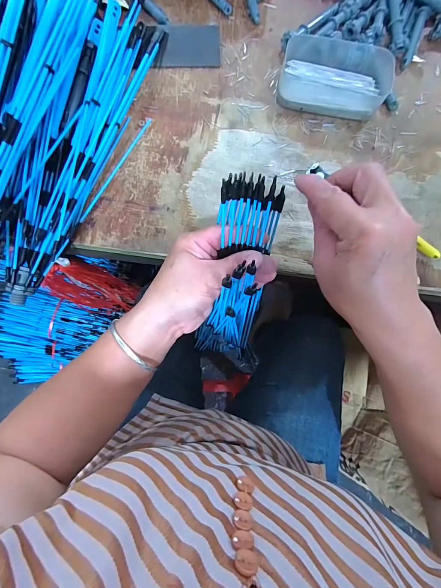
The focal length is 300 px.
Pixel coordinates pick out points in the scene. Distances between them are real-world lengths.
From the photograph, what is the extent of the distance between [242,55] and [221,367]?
907 millimetres

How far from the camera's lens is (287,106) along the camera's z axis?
1.147 ft

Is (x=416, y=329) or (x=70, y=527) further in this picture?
(x=416, y=329)

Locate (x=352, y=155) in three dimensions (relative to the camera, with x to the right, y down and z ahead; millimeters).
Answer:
(153, -160, 346)

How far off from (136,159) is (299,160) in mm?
185

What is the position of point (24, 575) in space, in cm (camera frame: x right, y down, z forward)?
(-9.3, 13.3, 14.1)

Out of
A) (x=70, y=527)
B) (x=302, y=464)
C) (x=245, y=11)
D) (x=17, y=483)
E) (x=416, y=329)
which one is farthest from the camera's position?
(x=245, y=11)

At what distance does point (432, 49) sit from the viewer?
388mm

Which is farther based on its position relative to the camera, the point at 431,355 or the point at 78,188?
the point at 78,188

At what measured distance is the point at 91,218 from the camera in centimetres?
31.7

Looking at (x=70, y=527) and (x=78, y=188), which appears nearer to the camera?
(x=70, y=527)

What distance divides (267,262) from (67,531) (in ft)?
0.762

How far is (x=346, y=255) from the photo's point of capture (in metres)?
0.189

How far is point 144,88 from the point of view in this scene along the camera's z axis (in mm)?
347

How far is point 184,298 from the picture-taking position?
9.50 inches

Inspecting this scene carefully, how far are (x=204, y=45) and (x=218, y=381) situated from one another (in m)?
0.804

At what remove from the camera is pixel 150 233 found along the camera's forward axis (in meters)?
0.318

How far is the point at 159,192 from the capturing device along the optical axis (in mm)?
326

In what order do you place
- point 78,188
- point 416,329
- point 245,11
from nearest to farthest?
point 416,329
point 78,188
point 245,11

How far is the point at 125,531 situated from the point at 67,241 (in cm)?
25.3

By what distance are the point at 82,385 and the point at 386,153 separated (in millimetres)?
405

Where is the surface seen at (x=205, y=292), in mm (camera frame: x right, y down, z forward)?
(-12, -1, 245)

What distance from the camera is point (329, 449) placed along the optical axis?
0.428 meters
